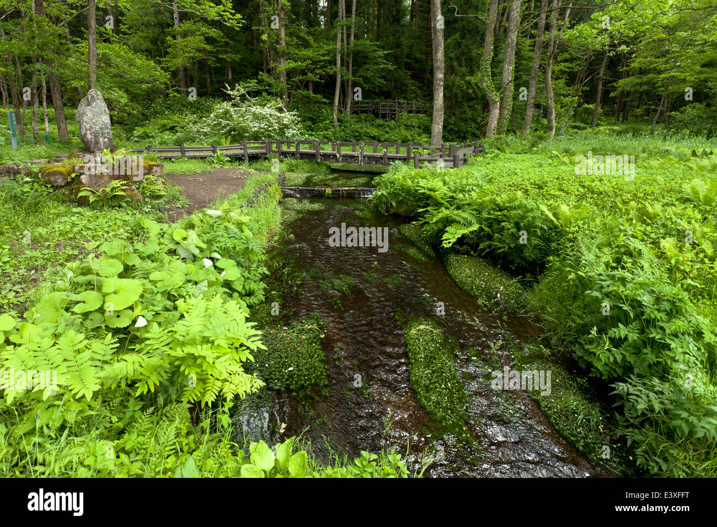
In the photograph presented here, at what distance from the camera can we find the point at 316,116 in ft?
97.4

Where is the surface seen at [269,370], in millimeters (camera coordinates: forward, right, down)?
(4590, -1172, 1413)

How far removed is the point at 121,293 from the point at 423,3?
43.7 meters

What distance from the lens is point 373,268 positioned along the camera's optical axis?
802 cm

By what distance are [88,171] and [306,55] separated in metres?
23.4

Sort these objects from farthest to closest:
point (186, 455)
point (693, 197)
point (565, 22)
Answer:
point (565, 22)
point (693, 197)
point (186, 455)

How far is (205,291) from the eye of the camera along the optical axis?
4.87 meters

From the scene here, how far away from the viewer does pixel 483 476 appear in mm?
3299

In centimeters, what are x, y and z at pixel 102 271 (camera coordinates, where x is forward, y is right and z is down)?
(411, -304, 9)

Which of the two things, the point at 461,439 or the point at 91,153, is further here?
the point at 91,153

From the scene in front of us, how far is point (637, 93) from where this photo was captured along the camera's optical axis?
129 feet

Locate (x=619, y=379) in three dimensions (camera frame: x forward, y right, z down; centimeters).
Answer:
(423, 319, 142)

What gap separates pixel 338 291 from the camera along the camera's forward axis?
689 centimetres

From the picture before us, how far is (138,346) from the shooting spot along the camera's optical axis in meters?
3.15

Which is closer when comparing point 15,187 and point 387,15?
point 15,187

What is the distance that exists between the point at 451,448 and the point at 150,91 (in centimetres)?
3520

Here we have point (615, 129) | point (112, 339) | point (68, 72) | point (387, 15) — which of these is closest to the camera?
point (112, 339)

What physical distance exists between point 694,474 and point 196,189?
12.3 m

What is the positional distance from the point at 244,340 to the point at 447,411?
245 cm

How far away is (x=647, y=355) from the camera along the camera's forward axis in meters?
3.68

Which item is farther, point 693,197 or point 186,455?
point 693,197

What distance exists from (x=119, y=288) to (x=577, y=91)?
35.5 m

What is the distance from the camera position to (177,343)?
336cm
